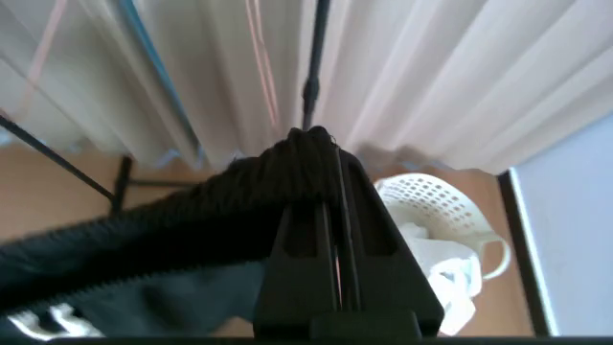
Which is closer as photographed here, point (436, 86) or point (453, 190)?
point (436, 86)

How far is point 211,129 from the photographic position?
114.8cm

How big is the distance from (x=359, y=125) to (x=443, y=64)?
36.5cm

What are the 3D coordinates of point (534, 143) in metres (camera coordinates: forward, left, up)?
(1.208, -0.892, 0.115)

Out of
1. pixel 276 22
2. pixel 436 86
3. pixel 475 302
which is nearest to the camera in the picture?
pixel 276 22

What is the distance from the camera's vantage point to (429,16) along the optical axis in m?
0.718

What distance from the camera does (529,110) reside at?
102.5 centimetres

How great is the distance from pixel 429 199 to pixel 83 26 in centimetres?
123.3

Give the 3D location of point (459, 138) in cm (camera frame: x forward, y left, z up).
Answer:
(122.8, -60.4, 13.5)

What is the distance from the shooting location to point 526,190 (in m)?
1.330

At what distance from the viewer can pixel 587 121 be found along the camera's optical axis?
102.8 centimetres

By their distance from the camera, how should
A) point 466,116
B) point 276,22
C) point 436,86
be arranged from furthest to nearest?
point 466,116
point 436,86
point 276,22

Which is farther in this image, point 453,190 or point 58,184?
point 58,184

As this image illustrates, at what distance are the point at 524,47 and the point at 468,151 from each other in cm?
63.4

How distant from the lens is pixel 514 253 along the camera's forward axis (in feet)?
4.458

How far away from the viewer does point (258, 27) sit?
0.791m

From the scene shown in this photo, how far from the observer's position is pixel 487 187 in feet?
4.845

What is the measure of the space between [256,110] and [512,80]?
2.573 feet

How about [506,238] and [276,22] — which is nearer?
[276,22]

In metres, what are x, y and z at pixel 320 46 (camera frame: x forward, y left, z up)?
(0.507, -0.023, 0.205)

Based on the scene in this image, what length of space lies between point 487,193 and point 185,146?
136.6cm

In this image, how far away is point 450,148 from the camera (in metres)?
1.306

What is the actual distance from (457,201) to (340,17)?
76.7 centimetres
